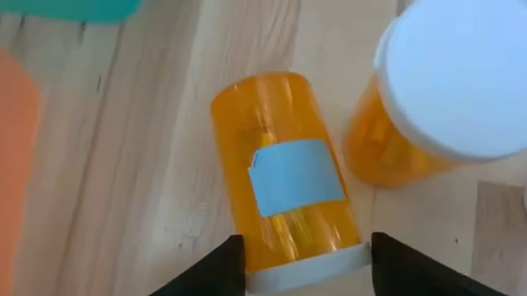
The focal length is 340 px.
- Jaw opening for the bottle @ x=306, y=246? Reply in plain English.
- It's about 3.7cm across.
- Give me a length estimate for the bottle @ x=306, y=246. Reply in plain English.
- Estimated 7.0cm.
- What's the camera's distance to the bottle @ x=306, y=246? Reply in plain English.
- Close to 9.9cm.
